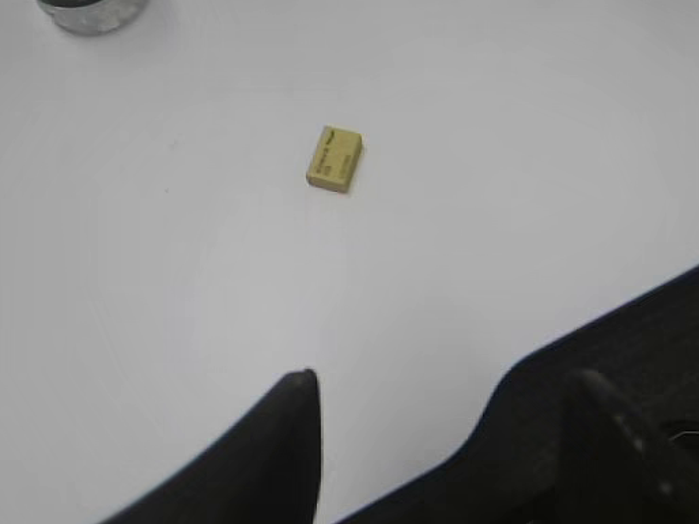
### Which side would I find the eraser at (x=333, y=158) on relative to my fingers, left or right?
left

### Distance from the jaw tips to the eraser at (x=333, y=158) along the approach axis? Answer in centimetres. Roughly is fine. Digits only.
24

